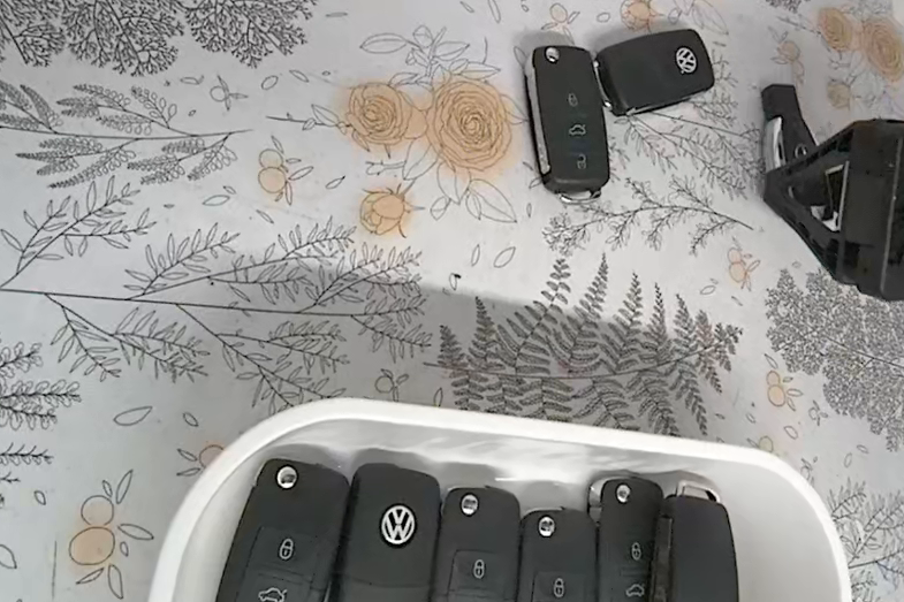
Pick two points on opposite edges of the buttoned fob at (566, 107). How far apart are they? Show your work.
Physical span ≈ 6.9 cm
Edge pixels: (560, 39), (575, 197)
Apparent span = sqrt((575 - 560)^2 + (197 - 39)^2) = 159 px
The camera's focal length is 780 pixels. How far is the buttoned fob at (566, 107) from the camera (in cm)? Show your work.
Distance from the camera = focal length * physical span / apparent span = 780 * 6.9 / 159 = 33.8 cm
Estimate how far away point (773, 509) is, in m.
0.311
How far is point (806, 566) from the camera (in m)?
0.307
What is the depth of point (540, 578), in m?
0.295
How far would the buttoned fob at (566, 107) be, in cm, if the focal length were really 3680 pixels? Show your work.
Distance from the camera = focal length * physical span / apparent span = 3680 * 6.9 / 159 = 159.7 cm
